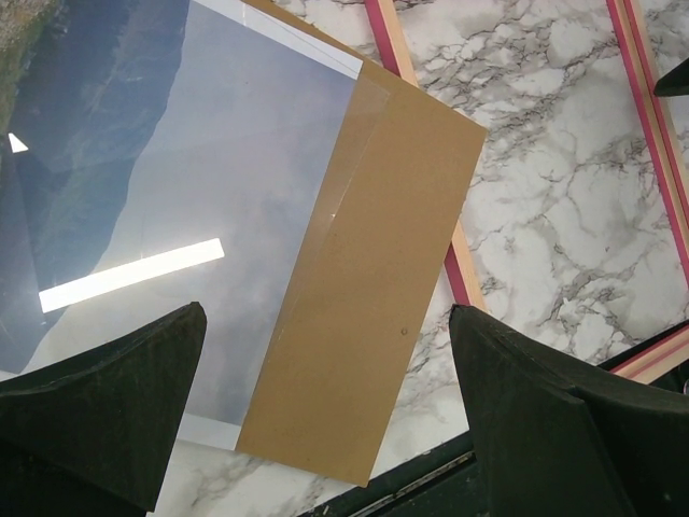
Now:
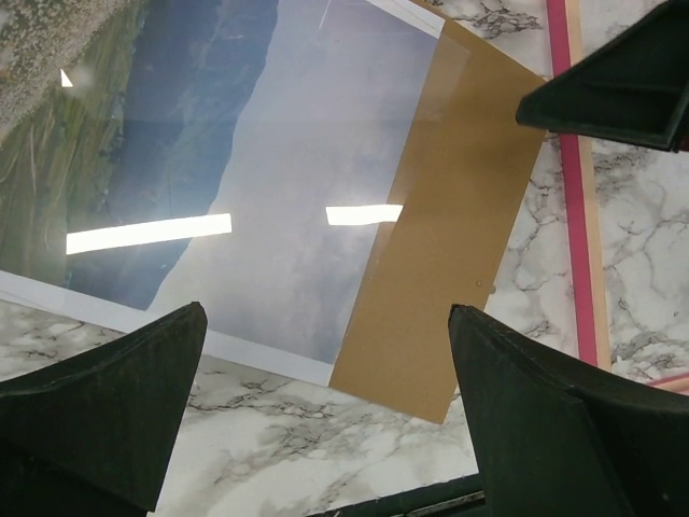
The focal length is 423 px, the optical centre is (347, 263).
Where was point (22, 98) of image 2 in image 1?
out of view
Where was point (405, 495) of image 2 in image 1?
[390, 474]
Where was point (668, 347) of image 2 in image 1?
[606, 281]
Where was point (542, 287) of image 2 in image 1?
[481, 246]
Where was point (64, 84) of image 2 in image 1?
out of view
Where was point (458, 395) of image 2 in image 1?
[421, 365]
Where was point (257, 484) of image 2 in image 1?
[238, 496]
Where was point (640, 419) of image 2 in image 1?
on the gripper
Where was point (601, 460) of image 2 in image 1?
on the gripper
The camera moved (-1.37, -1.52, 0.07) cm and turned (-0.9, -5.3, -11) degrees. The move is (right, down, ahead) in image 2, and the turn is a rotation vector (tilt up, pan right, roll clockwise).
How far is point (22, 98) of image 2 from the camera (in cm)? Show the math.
Same point in image 1: out of view, so can't triangulate
Depth by eye ≈ 25.3 cm
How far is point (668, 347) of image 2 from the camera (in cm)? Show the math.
Same point in image 1: (606, 281)
Lens distortion: small
With the camera's turn undone = (606, 281) rotated by (0.9, 5.3, 11) degrees = (654, 331)
Parallax in y = 331 - 347 = -16 px
Pixels from centre = 331 - 263 = 68 px
Depth = (focal length × move down - pixels from centre × move ahead) / parallax = (423 × (-1.52) - 68 × 0.07) / (-16) = (-642.96 - 4.76) / (-16) = -647.72 / (-16) = 40.5 cm
